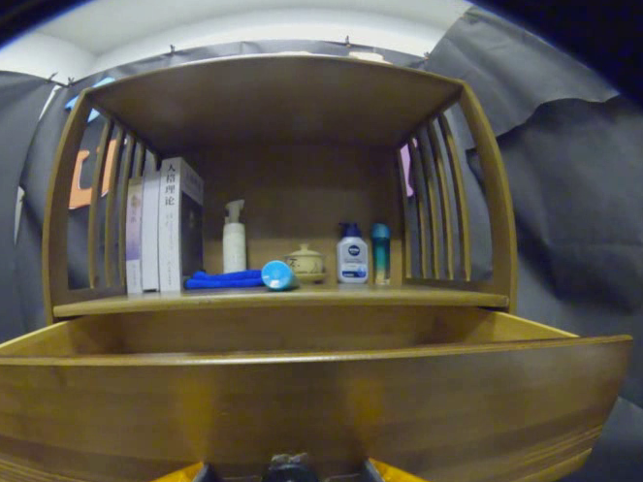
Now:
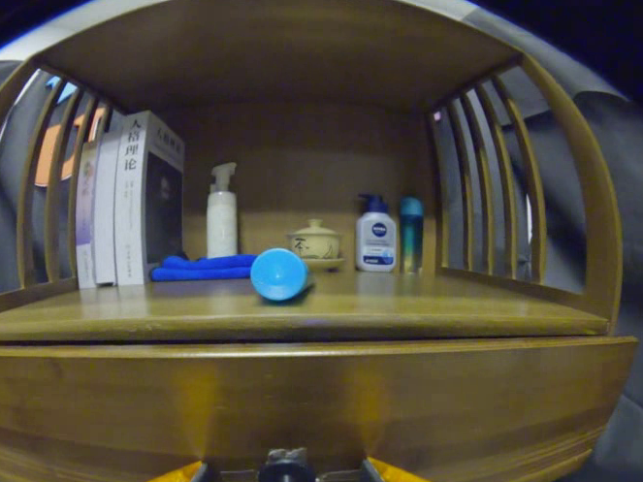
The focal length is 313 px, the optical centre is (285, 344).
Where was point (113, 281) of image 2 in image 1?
[157, 288]
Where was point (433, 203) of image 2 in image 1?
[398, 227]
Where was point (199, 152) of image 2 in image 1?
[216, 191]
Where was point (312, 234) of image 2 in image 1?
[302, 255]
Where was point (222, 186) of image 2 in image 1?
[234, 218]
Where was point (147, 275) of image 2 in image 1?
[182, 284]
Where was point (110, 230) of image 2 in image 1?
[154, 250]
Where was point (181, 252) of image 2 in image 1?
[203, 269]
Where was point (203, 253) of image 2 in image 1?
[220, 270]
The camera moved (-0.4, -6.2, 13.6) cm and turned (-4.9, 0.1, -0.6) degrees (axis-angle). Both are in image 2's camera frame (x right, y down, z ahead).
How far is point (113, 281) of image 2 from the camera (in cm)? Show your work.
Same point in image 1: (157, 288)
Lens distortion: too large to triangulate
Depth ≈ 32.7 cm
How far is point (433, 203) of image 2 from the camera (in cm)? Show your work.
Same point in image 1: (398, 227)
Lens distortion: too large to triangulate
Depth ≈ 43.2 cm
